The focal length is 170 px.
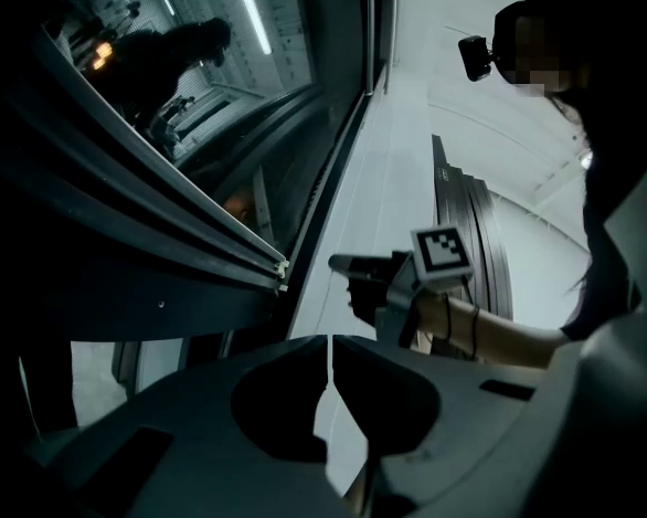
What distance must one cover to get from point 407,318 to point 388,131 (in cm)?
58.8

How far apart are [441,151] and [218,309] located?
810mm

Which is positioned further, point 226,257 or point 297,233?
point 297,233

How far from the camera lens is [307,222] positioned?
335 millimetres

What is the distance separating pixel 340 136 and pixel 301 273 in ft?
1.24

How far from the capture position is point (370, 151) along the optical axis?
0.43 meters

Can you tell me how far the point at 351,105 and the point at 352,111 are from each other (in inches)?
1.58

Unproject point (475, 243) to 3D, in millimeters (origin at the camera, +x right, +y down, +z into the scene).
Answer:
(565, -53, 486)

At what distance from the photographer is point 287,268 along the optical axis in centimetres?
30.7

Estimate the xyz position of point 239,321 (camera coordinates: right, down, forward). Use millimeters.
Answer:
(-125, 94, 226)

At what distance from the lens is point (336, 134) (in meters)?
0.39

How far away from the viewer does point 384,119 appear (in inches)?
18.73

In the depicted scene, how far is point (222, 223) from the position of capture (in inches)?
5.92

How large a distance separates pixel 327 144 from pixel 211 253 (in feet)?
1.24

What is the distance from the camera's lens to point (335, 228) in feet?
1.24

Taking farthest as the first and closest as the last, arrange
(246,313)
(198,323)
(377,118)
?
1. (377,118)
2. (246,313)
3. (198,323)

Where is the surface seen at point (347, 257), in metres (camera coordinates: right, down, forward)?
(0.034, -0.001, 0.234)

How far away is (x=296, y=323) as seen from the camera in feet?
1.06

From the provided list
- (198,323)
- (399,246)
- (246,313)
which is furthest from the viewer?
(399,246)

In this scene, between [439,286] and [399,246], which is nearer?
[439,286]

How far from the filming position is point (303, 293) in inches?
13.19

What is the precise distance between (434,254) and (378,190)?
0.29m

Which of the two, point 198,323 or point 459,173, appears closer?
point 198,323
